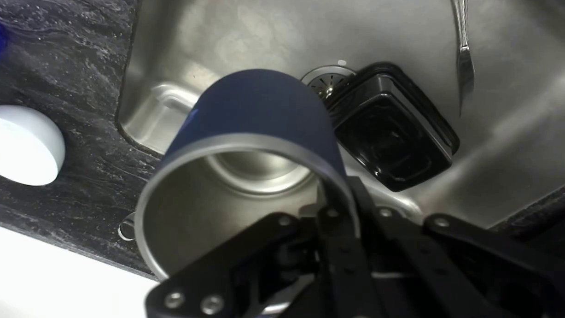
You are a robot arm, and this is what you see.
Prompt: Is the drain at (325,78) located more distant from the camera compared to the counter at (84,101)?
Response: yes

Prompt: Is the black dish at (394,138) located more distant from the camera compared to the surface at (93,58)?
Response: yes

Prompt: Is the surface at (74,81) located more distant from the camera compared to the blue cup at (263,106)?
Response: yes

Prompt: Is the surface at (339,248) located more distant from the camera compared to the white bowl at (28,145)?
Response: no

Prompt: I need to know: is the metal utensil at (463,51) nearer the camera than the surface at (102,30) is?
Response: no

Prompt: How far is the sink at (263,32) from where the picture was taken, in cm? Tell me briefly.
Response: The distance between the lens and the sink at (263,32) is 47.3 cm.

